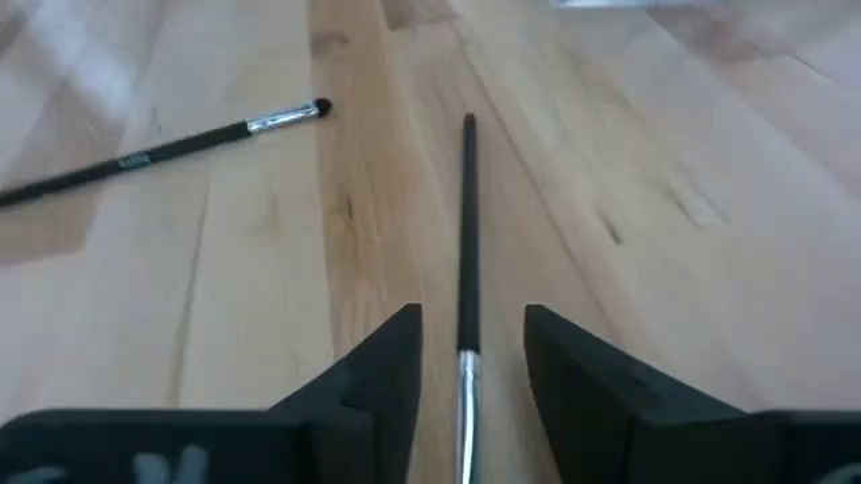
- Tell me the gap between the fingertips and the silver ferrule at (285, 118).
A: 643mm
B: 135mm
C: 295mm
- B: 135mm
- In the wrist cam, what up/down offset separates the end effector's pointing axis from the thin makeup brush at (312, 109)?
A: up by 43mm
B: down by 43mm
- A: up by 43mm
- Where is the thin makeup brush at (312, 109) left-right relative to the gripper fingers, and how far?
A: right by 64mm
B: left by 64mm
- B: left by 64mm
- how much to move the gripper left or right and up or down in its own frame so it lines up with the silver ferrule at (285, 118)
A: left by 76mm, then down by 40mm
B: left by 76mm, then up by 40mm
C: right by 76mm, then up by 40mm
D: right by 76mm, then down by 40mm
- B: left by 76mm, then up by 40mm
